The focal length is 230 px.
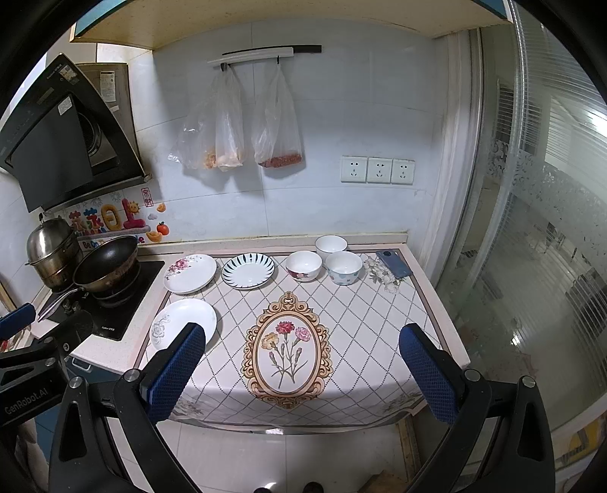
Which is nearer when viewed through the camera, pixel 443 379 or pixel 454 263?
pixel 443 379

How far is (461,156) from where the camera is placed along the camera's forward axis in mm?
539

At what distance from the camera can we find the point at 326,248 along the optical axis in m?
0.790

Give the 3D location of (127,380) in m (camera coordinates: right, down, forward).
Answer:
(-0.067, 0.047, 0.061)

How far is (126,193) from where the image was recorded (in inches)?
28.08

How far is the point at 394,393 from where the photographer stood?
0.468 metres

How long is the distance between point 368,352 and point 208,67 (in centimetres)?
91.2

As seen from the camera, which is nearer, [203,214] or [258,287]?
[258,287]

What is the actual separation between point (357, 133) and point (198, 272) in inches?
28.14

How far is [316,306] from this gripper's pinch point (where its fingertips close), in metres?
0.527

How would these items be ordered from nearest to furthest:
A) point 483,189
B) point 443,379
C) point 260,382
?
point 443,379
point 260,382
point 483,189

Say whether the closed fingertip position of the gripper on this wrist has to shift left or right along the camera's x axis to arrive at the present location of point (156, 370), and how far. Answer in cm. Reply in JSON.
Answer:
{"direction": "left", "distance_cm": 6.0}

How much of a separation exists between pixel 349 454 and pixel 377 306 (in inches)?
33.46

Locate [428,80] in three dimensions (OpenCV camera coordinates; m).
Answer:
(0.412, -0.575, 0.515)

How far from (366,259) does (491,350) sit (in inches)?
21.29

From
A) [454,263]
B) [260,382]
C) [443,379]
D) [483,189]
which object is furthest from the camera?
[454,263]

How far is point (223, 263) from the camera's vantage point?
32.36 inches

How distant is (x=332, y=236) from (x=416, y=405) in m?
0.643

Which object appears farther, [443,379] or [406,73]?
[406,73]

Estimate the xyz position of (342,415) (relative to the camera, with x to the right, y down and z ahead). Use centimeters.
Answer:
(11.0, 43.2, 52.7)

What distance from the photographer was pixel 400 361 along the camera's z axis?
48.6cm

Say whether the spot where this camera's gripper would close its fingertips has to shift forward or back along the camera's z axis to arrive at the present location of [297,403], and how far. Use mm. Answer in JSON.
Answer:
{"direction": "forward", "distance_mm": 337}

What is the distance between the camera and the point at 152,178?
69.2 centimetres

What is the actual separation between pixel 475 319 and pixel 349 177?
63.1 cm

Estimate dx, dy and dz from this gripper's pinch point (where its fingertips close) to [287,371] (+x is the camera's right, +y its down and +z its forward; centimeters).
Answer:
(-3.5, 22.4, 35.6)

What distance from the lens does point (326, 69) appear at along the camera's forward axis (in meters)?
0.518

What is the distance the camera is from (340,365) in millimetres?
496
